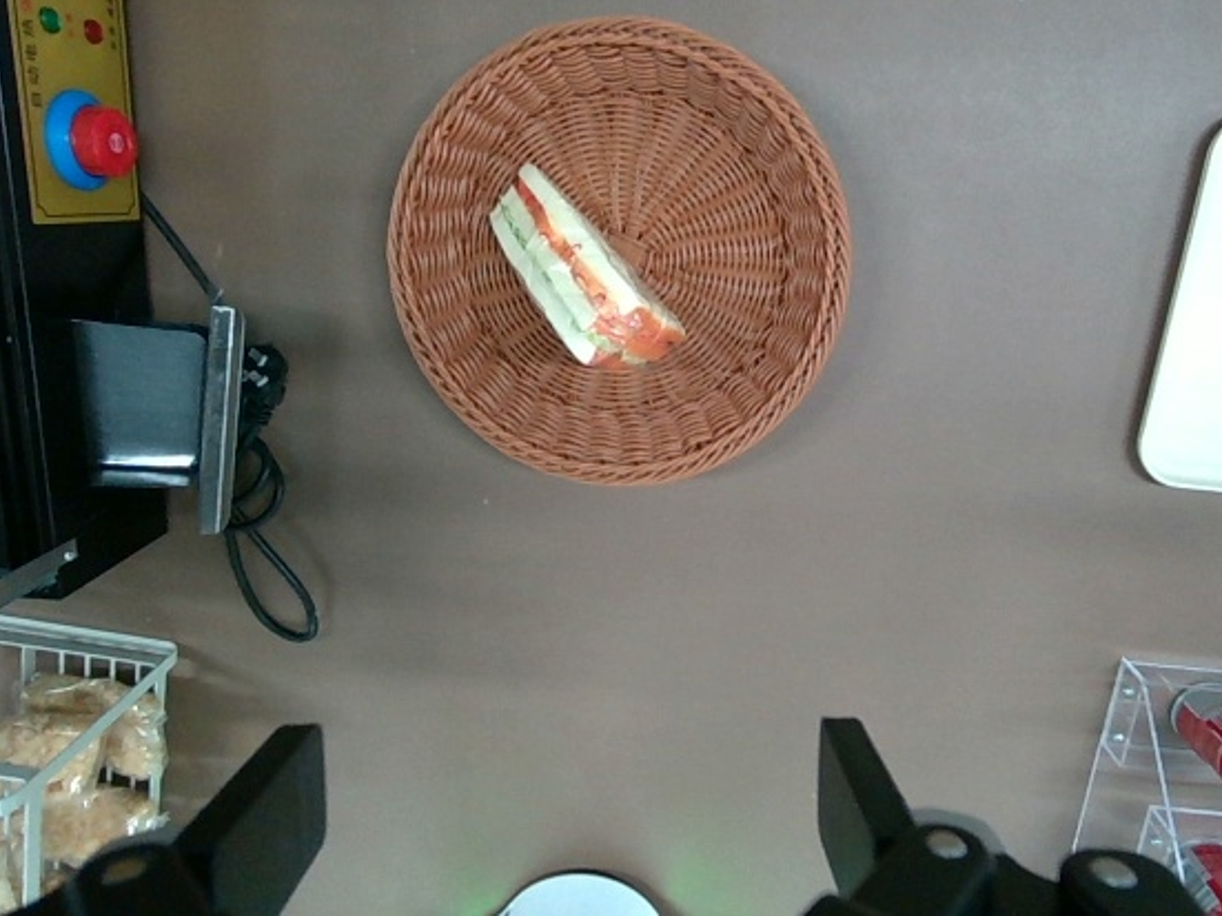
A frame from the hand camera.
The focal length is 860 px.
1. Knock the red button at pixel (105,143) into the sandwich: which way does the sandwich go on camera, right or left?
right
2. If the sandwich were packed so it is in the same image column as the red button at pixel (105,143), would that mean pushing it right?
no
